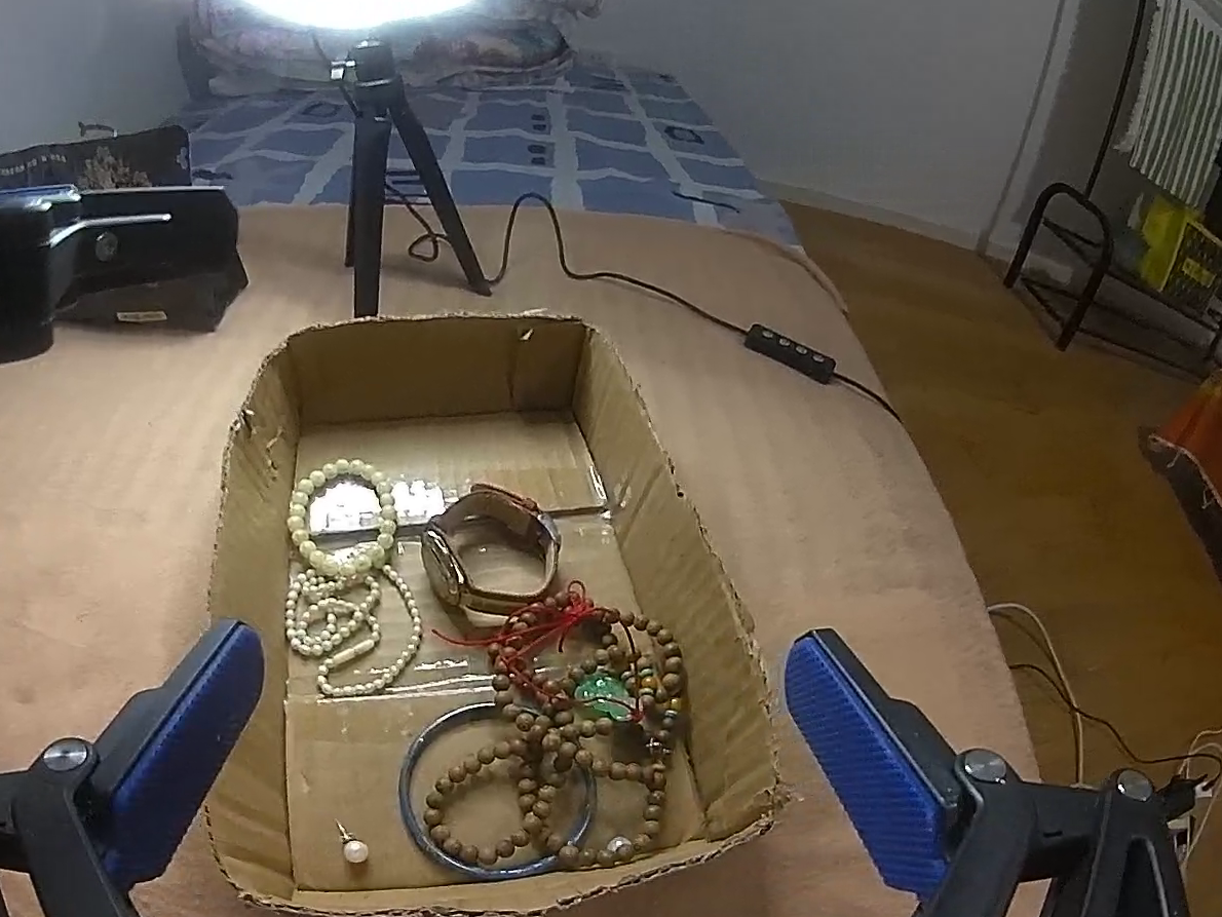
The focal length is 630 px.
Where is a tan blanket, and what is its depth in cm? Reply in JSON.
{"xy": [31, 586], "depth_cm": 25.1}
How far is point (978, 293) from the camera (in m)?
1.362
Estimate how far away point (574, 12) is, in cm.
92.7
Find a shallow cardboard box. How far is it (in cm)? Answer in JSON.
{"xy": [533, 406], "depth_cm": 36.0}
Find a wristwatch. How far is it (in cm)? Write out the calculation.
Pixel: (527, 526)
Edges: (440, 598), (542, 511)
Size in the image = sqrt((542 - 440)^2 + (598 - 511)^2) = 134 px
Real size: about 6.0 cm
Depth = focal length * real size / size in the image = 630 * 6.0 / 134 = 28.2 cm
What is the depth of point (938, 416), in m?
0.967
